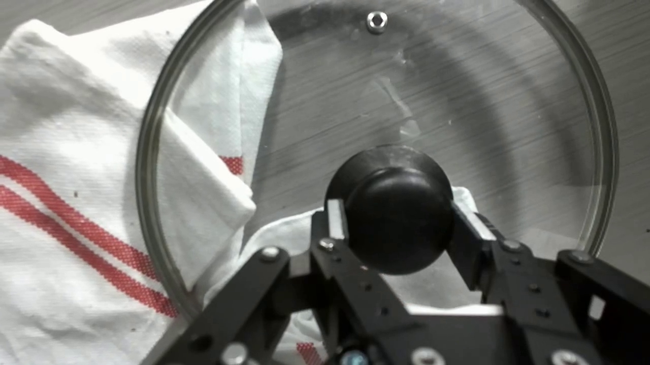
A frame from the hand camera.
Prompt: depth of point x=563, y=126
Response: Roughly 9.1 in

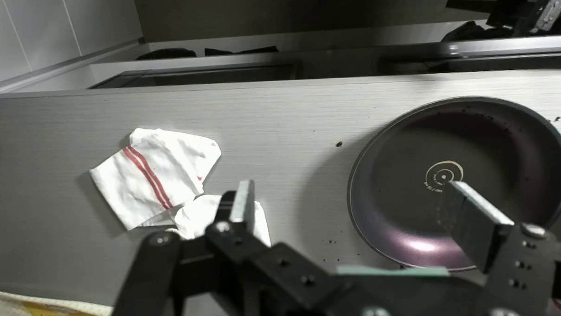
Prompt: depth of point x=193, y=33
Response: Roughly 58.9 in

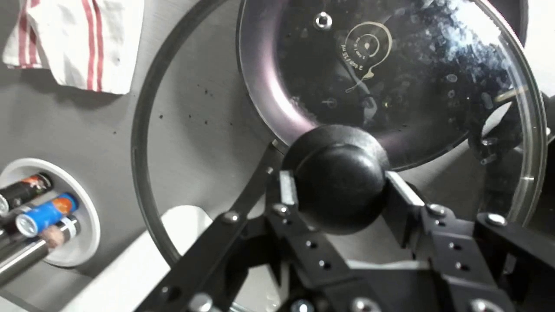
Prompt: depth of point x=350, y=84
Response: Roughly 17.2 in

